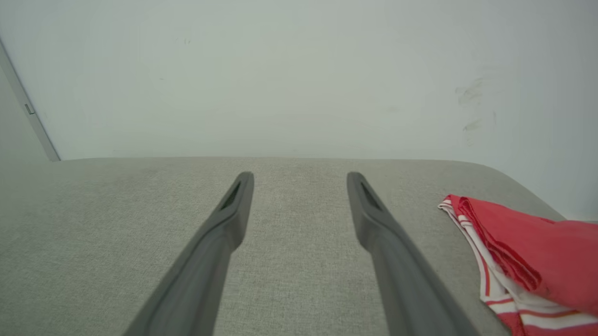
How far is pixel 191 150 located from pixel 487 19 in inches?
33.89

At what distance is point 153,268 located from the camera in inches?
9.93

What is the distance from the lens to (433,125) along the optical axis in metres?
0.627

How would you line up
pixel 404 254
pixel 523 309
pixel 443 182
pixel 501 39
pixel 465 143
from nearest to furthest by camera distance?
1. pixel 404 254
2. pixel 523 309
3. pixel 443 182
4. pixel 501 39
5. pixel 465 143

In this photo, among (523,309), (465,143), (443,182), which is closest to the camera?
(523,309)

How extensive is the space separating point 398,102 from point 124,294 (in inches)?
25.84

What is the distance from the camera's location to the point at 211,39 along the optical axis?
0.604 m

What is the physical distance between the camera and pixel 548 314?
0.600 ft

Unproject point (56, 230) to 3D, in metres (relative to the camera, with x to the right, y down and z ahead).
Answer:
(-0.338, 0.088, 0.309)

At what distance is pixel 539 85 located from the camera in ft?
1.796

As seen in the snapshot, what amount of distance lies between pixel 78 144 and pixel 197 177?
0.752m

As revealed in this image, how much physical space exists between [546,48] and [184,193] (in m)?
0.839

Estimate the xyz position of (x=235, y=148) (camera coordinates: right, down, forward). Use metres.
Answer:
(-0.200, -0.063, 0.736)

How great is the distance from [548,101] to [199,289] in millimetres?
842

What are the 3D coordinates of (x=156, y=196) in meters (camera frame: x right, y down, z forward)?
(-0.230, 0.046, 0.374)

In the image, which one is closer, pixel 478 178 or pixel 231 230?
pixel 231 230

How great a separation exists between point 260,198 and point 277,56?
41.5cm

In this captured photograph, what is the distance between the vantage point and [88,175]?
1.540 feet

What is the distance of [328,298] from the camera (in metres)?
0.219

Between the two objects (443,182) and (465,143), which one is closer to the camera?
(443,182)

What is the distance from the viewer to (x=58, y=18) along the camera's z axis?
62.7cm

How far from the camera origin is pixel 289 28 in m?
0.570
